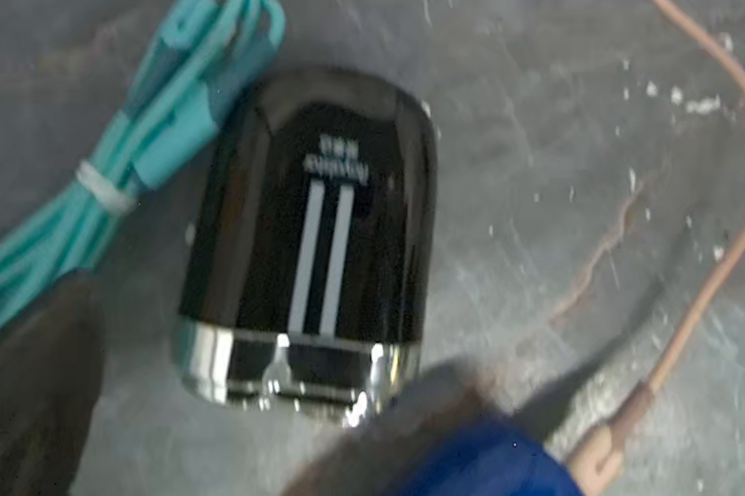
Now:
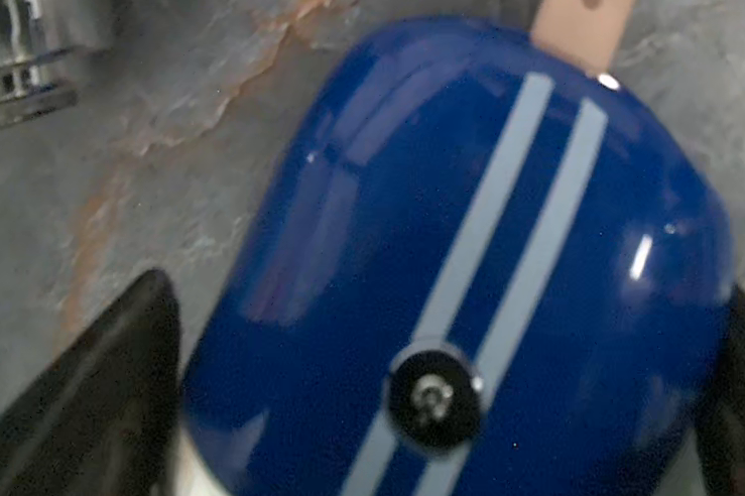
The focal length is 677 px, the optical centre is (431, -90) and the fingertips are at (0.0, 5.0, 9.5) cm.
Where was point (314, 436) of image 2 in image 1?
out of view
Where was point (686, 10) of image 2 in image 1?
[668, 457]
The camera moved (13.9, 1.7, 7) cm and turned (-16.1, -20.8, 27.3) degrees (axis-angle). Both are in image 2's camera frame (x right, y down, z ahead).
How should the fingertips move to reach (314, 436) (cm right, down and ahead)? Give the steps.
Match in image 1: out of view, so can't triangulate
Estimated depth: about 7.2 cm
Right of the camera: about -1.2 cm
Down from the camera: about 5.2 cm
Offset = (right, down, depth) - fingertips = (-1.2, 5.2, 7.2) - (0.0, 5.0, 9.5) = (-1.2, 0.2, -2.3) cm
If I closed now, would that point be between the fingertips? yes
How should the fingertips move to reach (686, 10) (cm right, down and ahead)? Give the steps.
Match in image 1: (668, 457)
Lens distortion: small
With the camera's turn undone = (668, 457) rotated by (16.1, 20.8, -27.3) degrees = (1152, 65)
Parallax in x = 1152 - 686 = 466 px
Pixels from centre = 1152 - 431 = 721 px
Depth = (focal length * move right - pixels from centre * move ahead) / parallax = (677 * 13.9 - 721 * 7) / 466 = (9410.3 - 5047) / 466 = 4363.3 / 466 = 9.4 cm
Right of the camera = (x - centre x) * depth / focal length = (686 - 431) * 9.4 / 677 = 3.5 cm
Down from the camera = (y - centre y) * depth / focal length = (10 - (-90)) * 9.4 / 677 = 1.4 cm
Offset = (right, down, depth) - fingertips = (3.5, 1.4, 9.4) - (0.0, 5.0, 9.5) = (3.5, -3.6, -0.1) cm
If I closed now, would that point be between the fingertips? no
